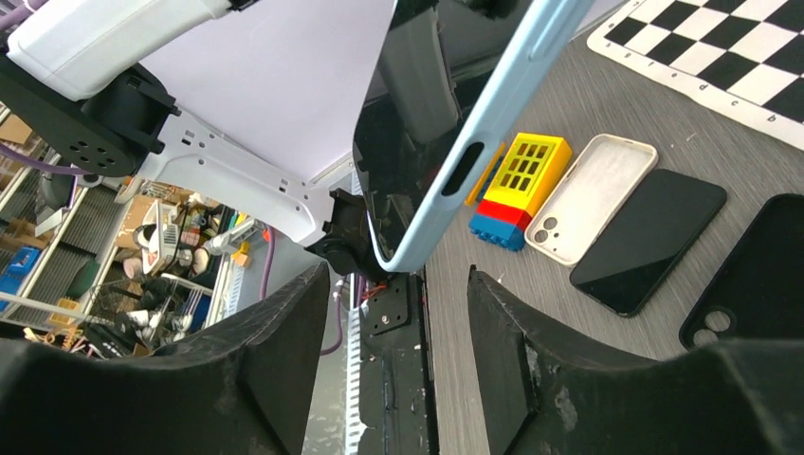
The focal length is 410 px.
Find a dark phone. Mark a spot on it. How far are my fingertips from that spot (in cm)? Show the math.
Where the fingertips would meet: at (395, 275), depth ≈ 14.9 cm
Dark phone: at (674, 204), depth ≈ 38.1 cm
Forward = object depth - fingertip depth = 38.1 - 14.9 = 23.2 cm
Right of the fingertips ≈ 25.7 cm
Down from the fingertips ≈ -4.0 cm
Distance = √(forward² + right² + down²) = √(23.2² + 25.7² + (-4.0)²) = 34.9 cm
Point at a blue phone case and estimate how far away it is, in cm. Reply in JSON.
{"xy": [551, 21], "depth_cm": 8.0}
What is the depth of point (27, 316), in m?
2.905
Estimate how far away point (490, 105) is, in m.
0.094
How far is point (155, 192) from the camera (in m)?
2.924
